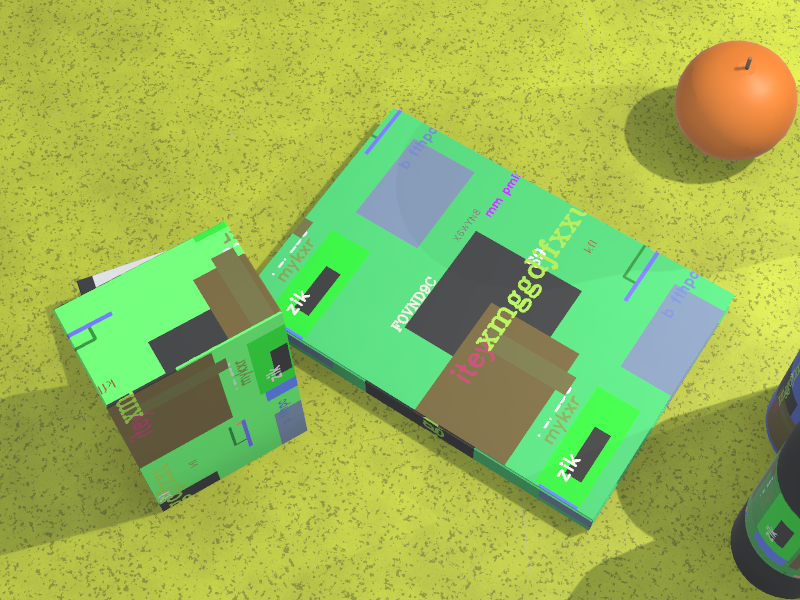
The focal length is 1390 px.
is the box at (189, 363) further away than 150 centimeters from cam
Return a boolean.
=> False
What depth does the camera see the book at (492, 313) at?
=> Approximately 81.9 centimeters
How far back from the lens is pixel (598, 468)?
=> Approximately 77.5 centimeters
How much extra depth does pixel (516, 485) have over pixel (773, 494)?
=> Approximately 11.1 centimeters
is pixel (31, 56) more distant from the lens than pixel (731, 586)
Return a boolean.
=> True
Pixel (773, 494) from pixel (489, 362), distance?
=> Approximately 19.2 centimeters
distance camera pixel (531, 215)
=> Approximately 84.9 centimeters
